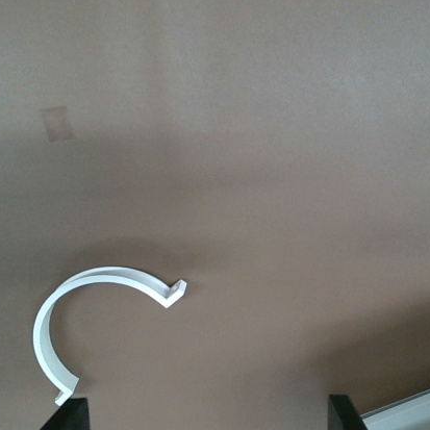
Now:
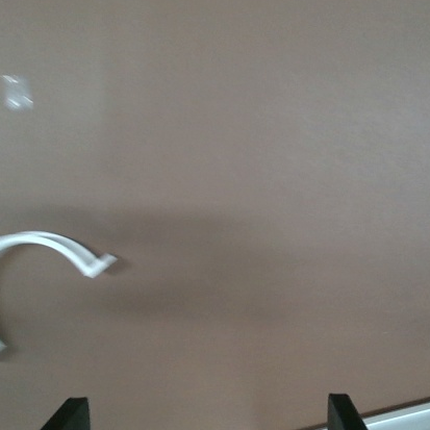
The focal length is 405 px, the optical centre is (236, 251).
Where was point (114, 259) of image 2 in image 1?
[186, 285]
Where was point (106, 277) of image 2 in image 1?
[181, 303]
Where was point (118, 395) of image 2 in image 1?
[201, 404]
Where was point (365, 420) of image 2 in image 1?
out of view
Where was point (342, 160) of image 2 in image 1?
[412, 157]
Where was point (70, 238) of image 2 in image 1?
[138, 270]
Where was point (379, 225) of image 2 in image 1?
out of view
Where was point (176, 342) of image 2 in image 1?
[254, 350]
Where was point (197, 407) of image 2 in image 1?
[278, 403]
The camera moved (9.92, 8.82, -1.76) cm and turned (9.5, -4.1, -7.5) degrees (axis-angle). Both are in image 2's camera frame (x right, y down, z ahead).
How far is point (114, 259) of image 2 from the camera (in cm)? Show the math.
Same point in image 1: (186, 285)
Lens distortion: small
Without the rotation = (186, 285) rotated by (-9.5, 4.1, 7.5) degrees = (206, 348)
Disparity in x = 206 − 114 = 92 px
Pixels from centre = 206 − 236 = -30 px
Depth = (focal length × move right − pixels from centre × move ahead) / disparity = (405 × 9.92 − (-30) × (-1.76)) / 92 = (4017.6 − 52.8) / 92 = 3964.8 / 92 = 43.1 cm
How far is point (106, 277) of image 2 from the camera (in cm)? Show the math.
Same point in image 1: (181, 303)
Lens distortion: small
Without the rotation = (181, 303) rotated by (-9.5, 4.1, 7.5) degrees = (198, 366)
Disparity in x = 198 − 106 = 92 px
Pixels from centre = 198 − 236 = -38 px
Depth = (focal length × move right − pixels from centre × move ahead) / disparity = (405 × 9.92 − (-38) × (-1.76)) / 92 = (4017.6 − 66.88) / 92 = 3950.72 / 92 = 42.9 cm
